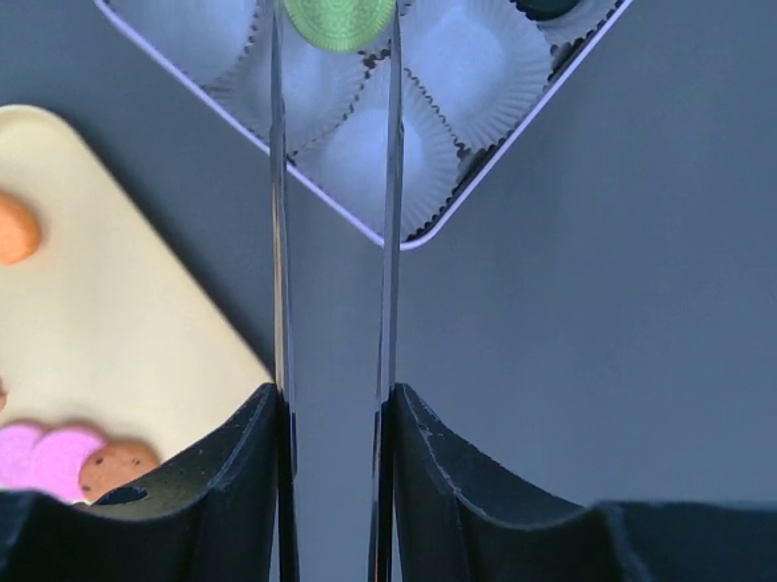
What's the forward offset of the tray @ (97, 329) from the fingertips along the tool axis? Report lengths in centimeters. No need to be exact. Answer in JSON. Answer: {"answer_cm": 10}
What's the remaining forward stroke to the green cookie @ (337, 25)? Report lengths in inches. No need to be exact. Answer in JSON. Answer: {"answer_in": 5}
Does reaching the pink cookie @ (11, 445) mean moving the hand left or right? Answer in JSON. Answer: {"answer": "left"}
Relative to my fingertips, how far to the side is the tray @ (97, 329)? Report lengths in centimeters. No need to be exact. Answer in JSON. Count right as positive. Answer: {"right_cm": -14}
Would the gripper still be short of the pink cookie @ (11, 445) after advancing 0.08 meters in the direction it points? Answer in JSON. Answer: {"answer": false}
